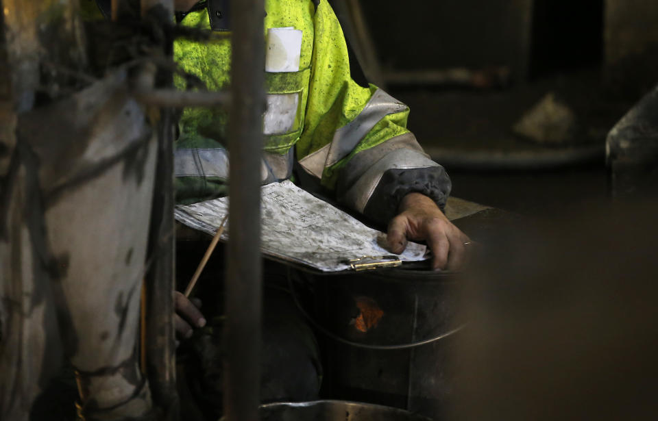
Seen from the camera, the wooden stick @ (x=205, y=257) lies at a depth of 1.42 metres.
Between the surface at (x=61, y=77) and the paper on clipboard @ (x=300, y=229), the one that comes first in depth is the surface at (x=61, y=77).
The distance from the camera to the metal clipboard clip @ (x=374, y=262) comes out to 1.45 metres.
In camera coordinates, the dirty jacket cuff @ (x=404, y=187) has a depth of 1.67 metres.
Judging by eye, the surface at (x=508, y=260) is 1.64 metres from the camera.
